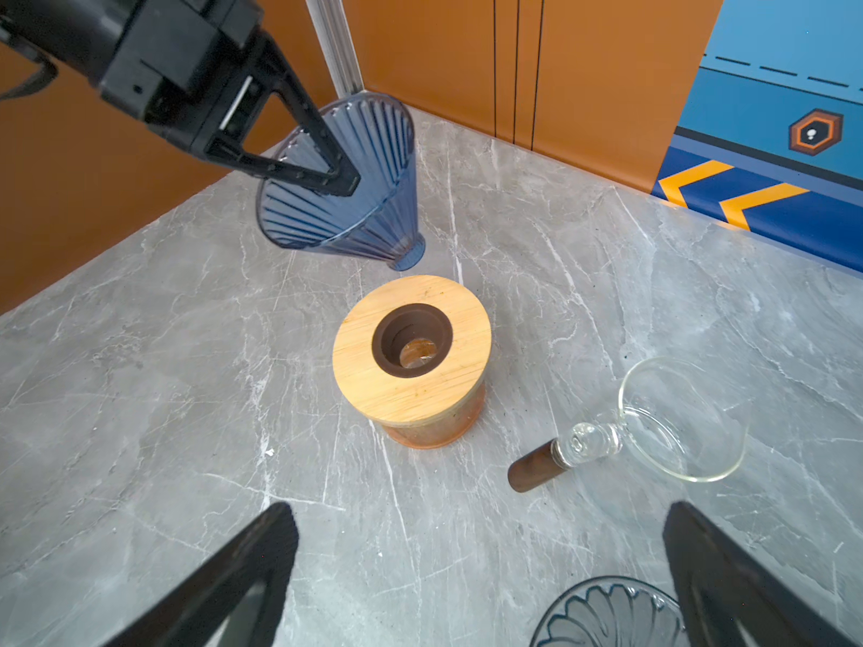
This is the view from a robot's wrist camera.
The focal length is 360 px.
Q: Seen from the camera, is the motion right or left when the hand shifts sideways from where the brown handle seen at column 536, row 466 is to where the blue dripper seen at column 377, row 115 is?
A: Left.
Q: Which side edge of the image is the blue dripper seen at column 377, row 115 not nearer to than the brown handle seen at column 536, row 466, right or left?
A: Right.
